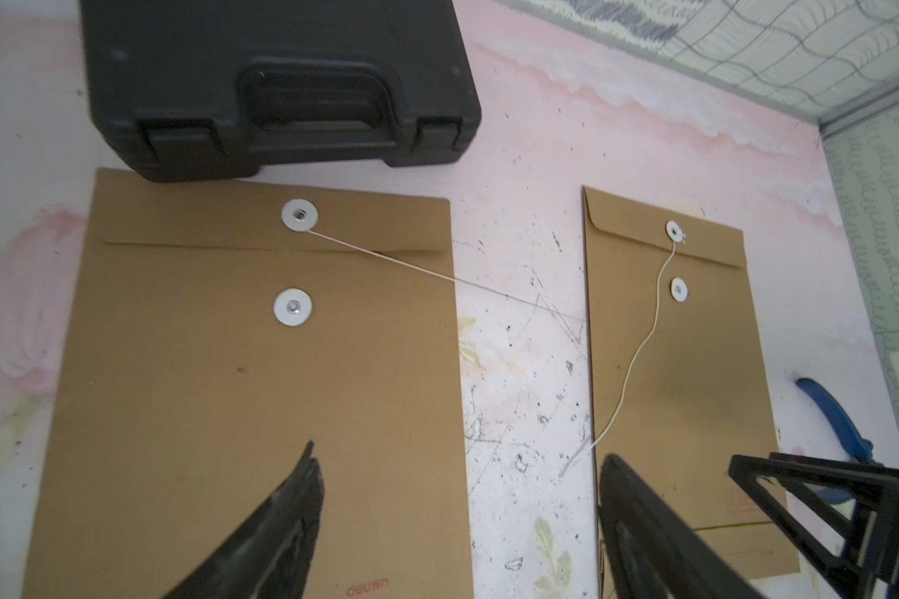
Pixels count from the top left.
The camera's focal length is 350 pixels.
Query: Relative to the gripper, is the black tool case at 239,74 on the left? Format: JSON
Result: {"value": true}
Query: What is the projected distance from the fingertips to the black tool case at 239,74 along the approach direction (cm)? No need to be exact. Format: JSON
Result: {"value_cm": 17}
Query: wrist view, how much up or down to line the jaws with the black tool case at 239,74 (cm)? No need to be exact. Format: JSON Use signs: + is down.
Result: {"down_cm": -10}
